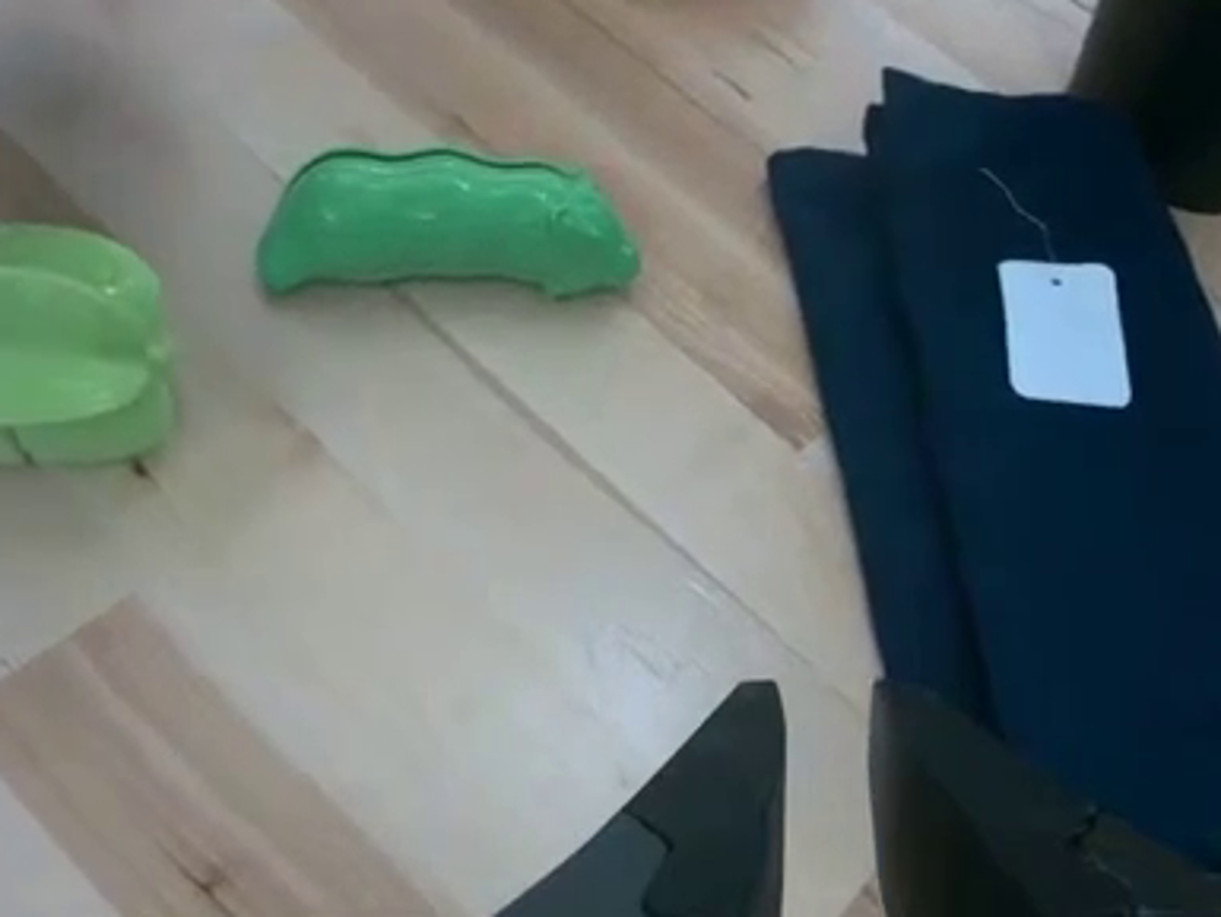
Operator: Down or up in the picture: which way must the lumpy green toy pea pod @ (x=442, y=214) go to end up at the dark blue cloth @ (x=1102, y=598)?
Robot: Down.
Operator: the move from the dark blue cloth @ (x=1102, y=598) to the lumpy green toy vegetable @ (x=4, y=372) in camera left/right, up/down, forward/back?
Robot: Left 0.240 metres; up 0.048 metres; back 0.050 metres.
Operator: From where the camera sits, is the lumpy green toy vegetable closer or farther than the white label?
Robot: Closer.
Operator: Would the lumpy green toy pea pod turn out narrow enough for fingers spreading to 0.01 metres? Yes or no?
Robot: No.
